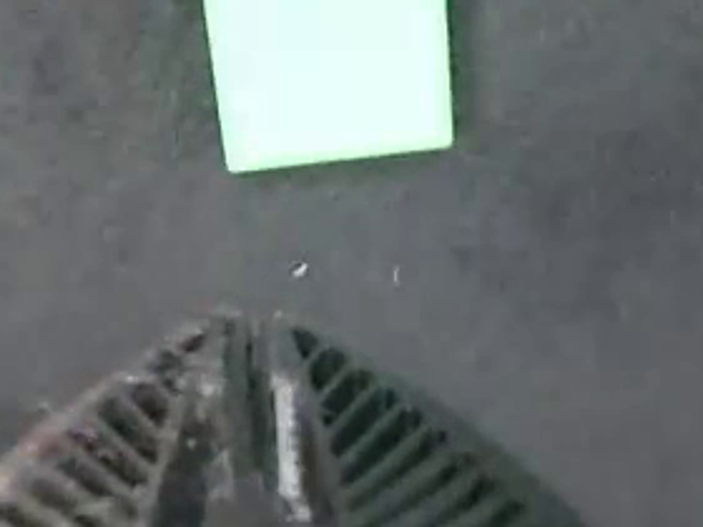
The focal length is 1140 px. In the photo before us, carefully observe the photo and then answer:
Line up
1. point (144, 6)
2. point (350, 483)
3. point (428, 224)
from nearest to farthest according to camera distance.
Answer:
1. point (350, 483)
2. point (144, 6)
3. point (428, 224)

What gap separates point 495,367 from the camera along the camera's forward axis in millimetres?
204

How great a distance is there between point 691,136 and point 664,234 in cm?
1.8

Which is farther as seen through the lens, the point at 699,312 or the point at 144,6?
the point at 699,312

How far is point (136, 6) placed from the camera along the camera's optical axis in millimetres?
169

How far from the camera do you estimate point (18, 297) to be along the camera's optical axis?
0.614 ft

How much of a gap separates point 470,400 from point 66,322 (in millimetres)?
72

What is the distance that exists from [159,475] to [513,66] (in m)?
0.10

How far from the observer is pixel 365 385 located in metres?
0.12

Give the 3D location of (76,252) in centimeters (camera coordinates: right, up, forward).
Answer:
(-4.5, 0.2, 18.5)

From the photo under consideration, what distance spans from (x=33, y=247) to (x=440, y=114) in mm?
69

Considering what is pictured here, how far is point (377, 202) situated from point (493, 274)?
0.03 metres

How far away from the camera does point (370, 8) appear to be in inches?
6.73

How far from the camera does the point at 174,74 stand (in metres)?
0.17

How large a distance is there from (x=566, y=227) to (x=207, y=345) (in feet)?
0.29

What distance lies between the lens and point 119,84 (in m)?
0.17

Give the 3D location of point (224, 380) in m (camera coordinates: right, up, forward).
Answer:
(-0.014, -0.012, 0.122)

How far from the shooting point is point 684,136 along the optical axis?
18.9 centimetres

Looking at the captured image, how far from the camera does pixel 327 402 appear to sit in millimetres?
118

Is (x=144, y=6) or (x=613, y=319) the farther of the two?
(x=613, y=319)

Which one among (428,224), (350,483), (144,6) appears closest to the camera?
(350,483)

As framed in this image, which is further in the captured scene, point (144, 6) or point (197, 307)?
point (197, 307)

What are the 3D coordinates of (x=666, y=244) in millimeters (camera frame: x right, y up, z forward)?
(54, 3, 197)
